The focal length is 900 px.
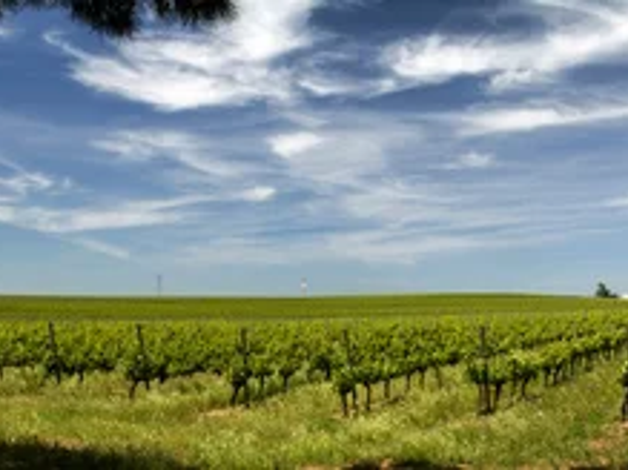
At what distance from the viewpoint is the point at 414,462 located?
11.8 m

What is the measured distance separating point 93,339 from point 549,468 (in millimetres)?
28826

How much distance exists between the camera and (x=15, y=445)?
12.9m

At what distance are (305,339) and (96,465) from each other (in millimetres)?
25515

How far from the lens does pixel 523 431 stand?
13379 millimetres

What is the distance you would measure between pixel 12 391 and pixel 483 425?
13233mm

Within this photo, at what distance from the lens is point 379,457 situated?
39.7 ft

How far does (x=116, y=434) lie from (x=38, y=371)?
1317 centimetres

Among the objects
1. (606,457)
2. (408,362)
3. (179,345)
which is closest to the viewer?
(606,457)

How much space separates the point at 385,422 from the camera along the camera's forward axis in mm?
14779

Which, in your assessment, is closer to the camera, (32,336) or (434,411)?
(434,411)

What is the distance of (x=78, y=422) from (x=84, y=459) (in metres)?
4.40

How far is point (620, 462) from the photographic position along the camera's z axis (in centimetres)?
1107

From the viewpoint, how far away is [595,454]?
1183cm

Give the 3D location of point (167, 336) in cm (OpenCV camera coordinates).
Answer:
(-627, 446, 4045)

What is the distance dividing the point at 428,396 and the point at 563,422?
15.0 feet

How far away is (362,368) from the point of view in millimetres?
18472

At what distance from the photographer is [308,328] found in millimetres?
48277

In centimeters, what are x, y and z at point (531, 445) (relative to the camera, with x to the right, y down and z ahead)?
(309, 298, 1246)

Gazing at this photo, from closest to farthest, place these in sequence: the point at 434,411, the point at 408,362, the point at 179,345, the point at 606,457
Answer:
the point at 606,457
the point at 434,411
the point at 408,362
the point at 179,345

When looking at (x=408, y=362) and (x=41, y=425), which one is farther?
(x=408, y=362)

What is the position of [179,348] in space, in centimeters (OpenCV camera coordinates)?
(-438, 376, 3066)

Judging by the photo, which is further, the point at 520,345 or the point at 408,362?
the point at 520,345
